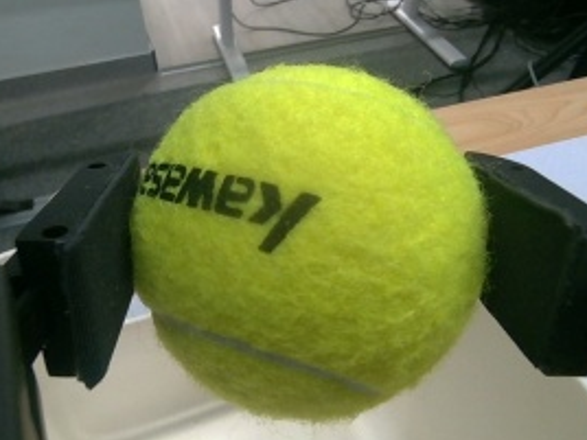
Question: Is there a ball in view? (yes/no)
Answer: Yes

